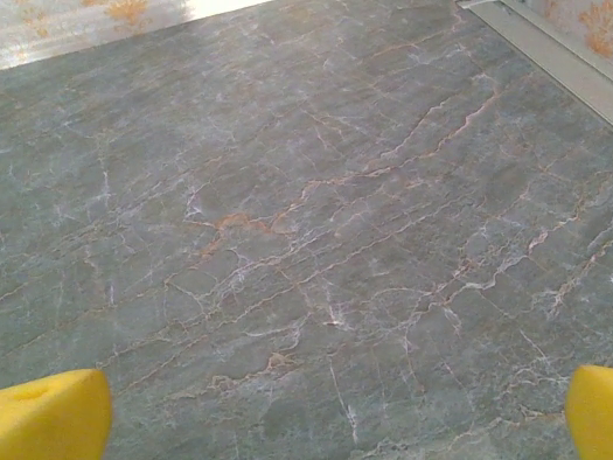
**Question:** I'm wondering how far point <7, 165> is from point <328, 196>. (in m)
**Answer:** Best guess: 0.217 metres.

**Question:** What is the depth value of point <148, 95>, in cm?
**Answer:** About 33.2 centimetres from the camera.

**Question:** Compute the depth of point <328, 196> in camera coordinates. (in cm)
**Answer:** Depth: 23.2 centimetres.

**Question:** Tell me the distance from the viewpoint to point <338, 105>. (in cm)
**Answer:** About 28.4 centimetres.

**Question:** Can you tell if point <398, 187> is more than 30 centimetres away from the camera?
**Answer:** No

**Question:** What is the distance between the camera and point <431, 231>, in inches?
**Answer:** 8.1 inches.

